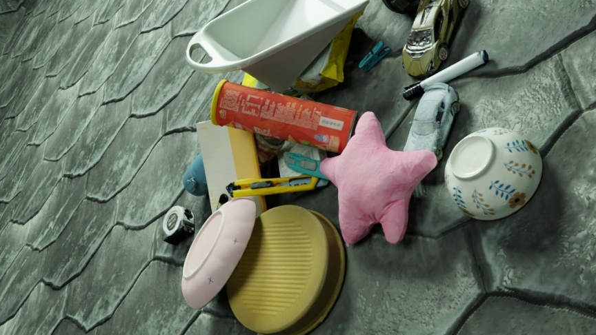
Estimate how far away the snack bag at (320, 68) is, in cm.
111.2
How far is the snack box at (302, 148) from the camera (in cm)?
104.8
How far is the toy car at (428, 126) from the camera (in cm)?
84.5
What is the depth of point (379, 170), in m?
0.82
